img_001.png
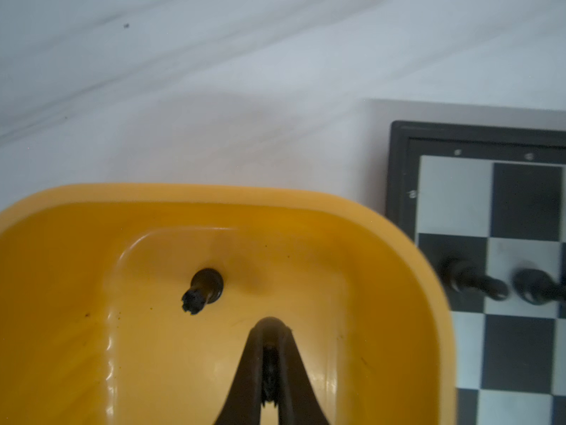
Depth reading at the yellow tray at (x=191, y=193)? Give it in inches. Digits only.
2.8
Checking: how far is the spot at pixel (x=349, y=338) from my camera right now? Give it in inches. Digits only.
5.3
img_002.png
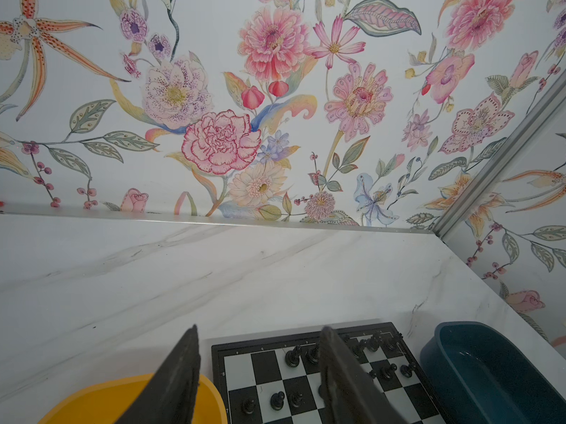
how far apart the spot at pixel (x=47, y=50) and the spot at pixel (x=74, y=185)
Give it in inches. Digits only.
8.6
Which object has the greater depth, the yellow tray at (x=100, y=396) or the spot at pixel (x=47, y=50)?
spot at pixel (x=47, y=50)
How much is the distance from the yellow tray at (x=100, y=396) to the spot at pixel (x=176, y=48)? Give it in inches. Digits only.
17.1
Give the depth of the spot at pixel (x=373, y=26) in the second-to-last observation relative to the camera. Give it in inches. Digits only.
5.5
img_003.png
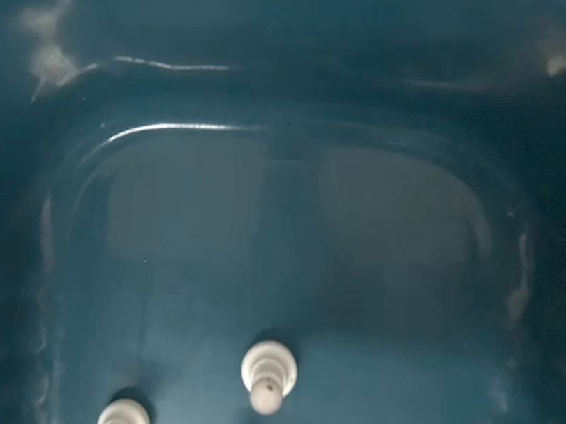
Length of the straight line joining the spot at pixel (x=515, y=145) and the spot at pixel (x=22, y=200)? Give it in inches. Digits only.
5.0
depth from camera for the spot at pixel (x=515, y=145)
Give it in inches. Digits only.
4.7
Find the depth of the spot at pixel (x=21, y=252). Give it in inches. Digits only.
5.0
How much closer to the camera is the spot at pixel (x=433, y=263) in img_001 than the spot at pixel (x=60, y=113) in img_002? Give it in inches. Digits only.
9.1
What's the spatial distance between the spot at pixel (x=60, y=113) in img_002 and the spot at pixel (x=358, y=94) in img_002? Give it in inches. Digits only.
21.8
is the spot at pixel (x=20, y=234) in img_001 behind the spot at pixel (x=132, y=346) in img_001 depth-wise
No.
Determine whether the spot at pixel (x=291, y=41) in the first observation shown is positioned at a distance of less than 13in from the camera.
Yes.
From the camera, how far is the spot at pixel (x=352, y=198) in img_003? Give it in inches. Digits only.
5.2
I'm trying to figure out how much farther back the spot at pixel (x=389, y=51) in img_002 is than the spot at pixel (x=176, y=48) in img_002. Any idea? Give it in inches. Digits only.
4.6
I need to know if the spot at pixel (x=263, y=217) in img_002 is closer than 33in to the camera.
Yes.
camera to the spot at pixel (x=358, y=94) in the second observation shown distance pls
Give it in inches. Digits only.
20.1
